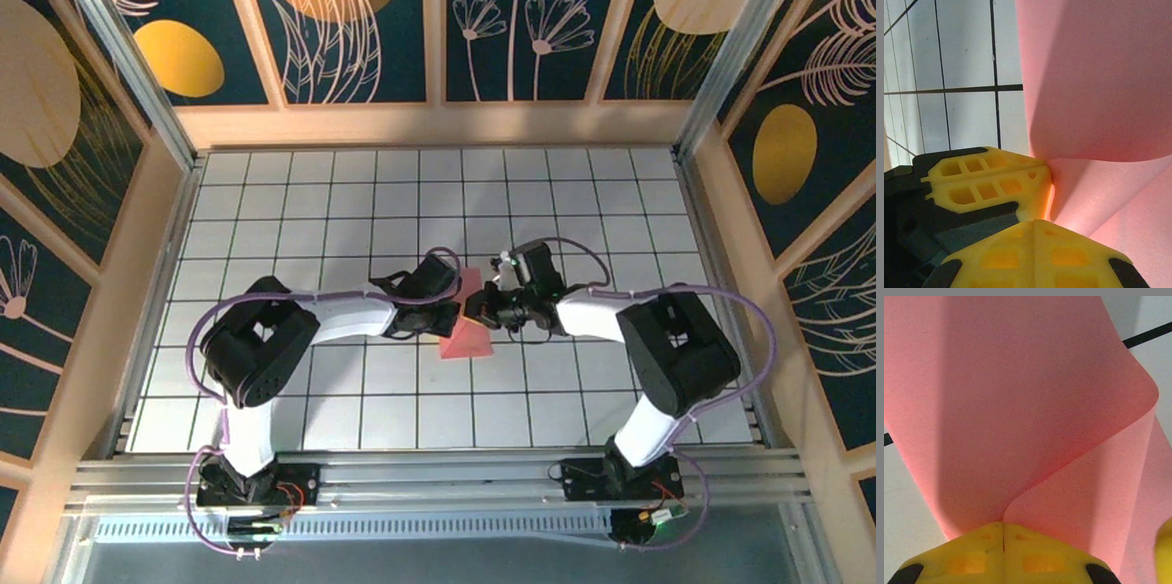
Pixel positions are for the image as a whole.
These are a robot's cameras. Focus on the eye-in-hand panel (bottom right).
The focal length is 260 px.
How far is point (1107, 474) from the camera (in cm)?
10.4
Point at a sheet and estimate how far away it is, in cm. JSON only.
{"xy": [1004, 394], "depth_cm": 9.7}
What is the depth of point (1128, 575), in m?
0.104
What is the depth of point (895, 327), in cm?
9.0
